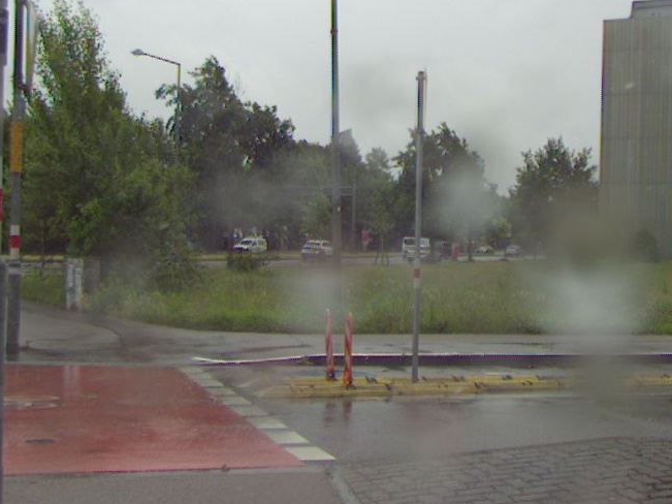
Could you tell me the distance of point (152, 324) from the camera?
55.2 ft

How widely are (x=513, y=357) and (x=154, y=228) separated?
10385 millimetres

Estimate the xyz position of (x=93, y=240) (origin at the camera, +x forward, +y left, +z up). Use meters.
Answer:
(21.46, 5.13, 0.24)

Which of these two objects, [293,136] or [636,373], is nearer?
[636,373]

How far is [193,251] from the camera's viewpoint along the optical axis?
2488 centimetres

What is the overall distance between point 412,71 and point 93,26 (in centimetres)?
1318

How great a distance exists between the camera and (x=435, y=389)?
10.5m

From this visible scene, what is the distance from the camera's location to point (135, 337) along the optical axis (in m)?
20.9

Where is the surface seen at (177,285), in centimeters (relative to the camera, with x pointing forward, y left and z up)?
(2131, 334, -67)

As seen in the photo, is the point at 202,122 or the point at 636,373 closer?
the point at 636,373

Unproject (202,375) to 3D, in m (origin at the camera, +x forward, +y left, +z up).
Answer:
(16.48, 2.16, -1.92)

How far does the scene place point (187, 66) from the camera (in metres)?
51.8

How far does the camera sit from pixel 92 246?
70.4ft

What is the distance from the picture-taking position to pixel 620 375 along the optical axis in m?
11.2

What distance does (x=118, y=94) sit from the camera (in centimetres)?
2213

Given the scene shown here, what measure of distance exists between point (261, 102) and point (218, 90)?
2898 mm

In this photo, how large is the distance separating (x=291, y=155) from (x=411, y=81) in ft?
141

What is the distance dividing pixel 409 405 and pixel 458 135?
69.3 meters

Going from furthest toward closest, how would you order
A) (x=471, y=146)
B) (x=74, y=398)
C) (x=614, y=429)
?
(x=471, y=146) > (x=74, y=398) > (x=614, y=429)

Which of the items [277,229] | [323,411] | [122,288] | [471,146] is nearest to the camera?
[323,411]

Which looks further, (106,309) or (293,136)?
(293,136)

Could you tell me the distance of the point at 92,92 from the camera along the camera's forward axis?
880 inches

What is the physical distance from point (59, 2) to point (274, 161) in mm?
31547
